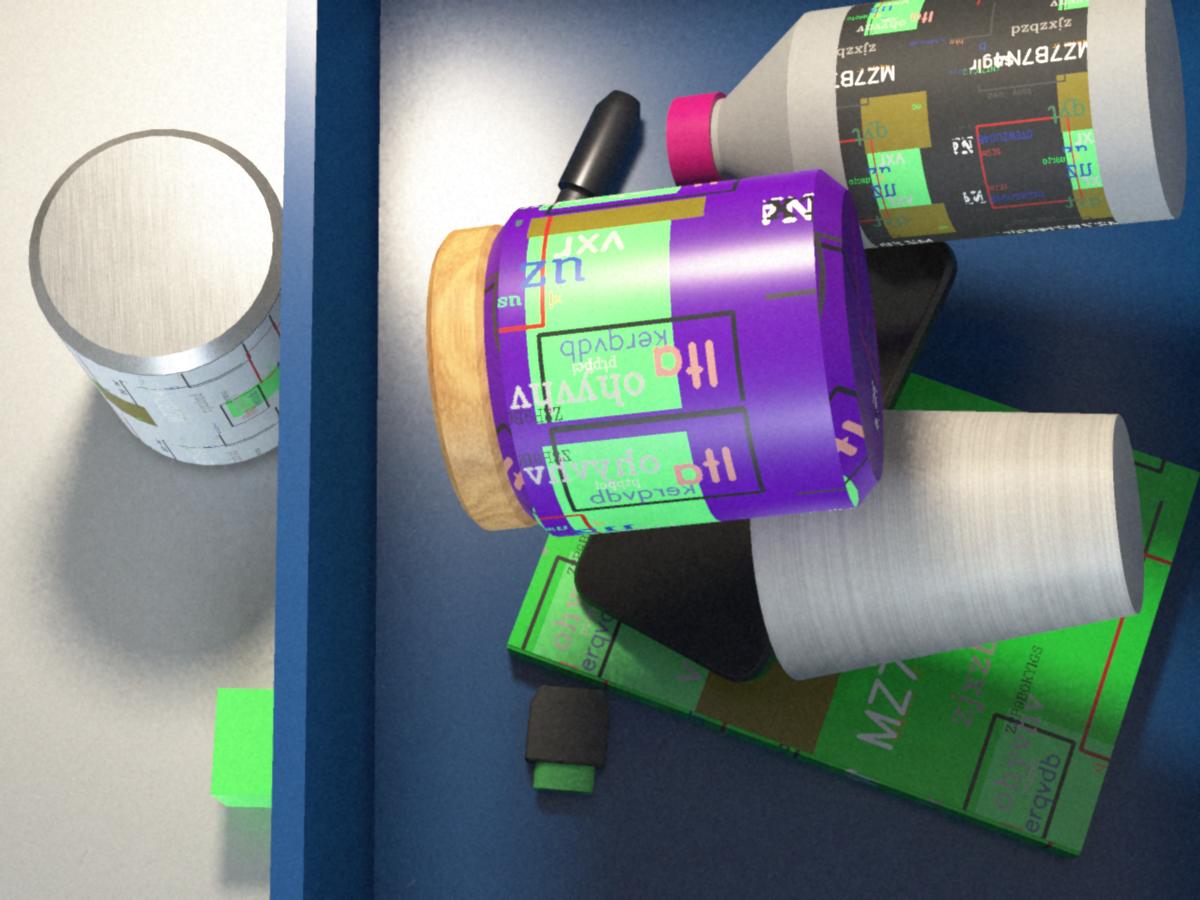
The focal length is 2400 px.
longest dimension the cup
10.6 cm
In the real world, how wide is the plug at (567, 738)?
2.5 cm
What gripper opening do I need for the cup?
6.4 cm
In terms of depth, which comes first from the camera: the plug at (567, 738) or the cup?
The cup
